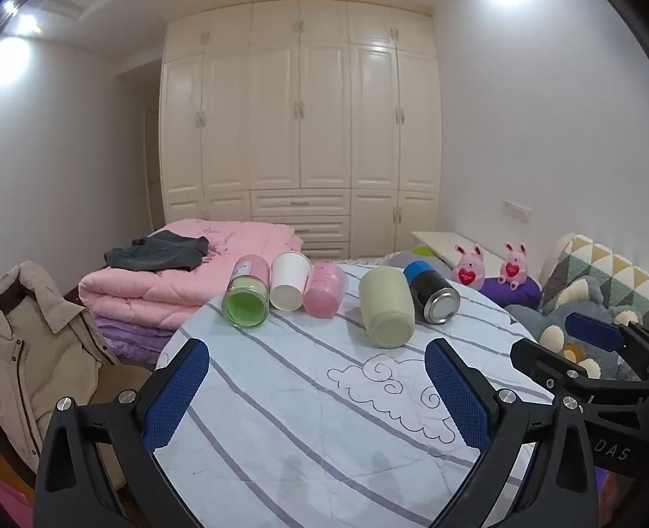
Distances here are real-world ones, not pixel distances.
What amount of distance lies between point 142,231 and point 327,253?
2677mm

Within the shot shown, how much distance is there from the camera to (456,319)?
15.07 inches

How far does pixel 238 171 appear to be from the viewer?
1.945m

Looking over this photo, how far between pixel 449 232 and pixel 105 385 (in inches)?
91.72

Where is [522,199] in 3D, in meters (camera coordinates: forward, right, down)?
(1.114, 1.103, -0.357)

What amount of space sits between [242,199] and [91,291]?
143.0 centimetres

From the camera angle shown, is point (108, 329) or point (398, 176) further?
point (398, 176)

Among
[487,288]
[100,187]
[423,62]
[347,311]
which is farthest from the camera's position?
[100,187]

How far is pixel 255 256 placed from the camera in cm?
45.6

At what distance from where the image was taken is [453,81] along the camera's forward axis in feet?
5.078

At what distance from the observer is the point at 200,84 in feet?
5.326

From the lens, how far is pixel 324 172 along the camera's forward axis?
1.998 meters

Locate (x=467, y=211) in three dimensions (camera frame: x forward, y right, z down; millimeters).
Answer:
(1705, 1064, -389)

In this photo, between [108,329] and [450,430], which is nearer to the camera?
[450,430]

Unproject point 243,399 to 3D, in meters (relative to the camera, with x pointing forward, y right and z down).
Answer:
(0.243, -0.085, 0.145)

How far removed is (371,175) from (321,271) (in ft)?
5.943

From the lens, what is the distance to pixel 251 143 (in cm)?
186.6

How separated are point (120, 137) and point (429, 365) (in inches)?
143.37

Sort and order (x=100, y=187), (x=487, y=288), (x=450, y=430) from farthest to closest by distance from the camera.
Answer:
(x=100, y=187) > (x=487, y=288) > (x=450, y=430)

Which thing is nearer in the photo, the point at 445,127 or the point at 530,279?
the point at 530,279

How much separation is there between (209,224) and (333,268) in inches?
53.29

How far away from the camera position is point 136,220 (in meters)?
2.807

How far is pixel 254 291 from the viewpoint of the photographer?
36.1 cm
